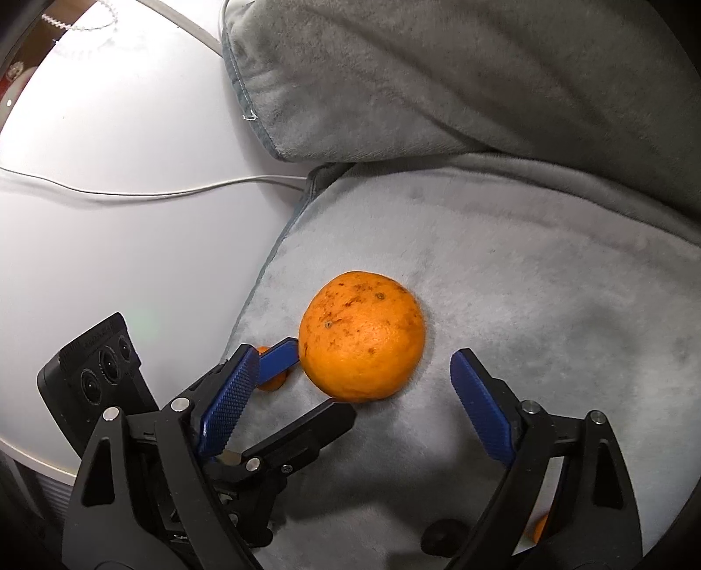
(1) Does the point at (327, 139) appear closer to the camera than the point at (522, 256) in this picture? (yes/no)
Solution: No
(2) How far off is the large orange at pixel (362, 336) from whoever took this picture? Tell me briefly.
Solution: 4.8 inches from the camera.
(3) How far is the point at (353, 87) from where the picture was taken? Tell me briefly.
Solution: Close to 6.3 inches.
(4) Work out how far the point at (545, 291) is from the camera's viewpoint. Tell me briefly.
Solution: Roughly 4.5 inches from the viewpoint.
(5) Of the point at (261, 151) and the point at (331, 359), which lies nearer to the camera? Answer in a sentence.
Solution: It looks like the point at (331, 359) is nearer.
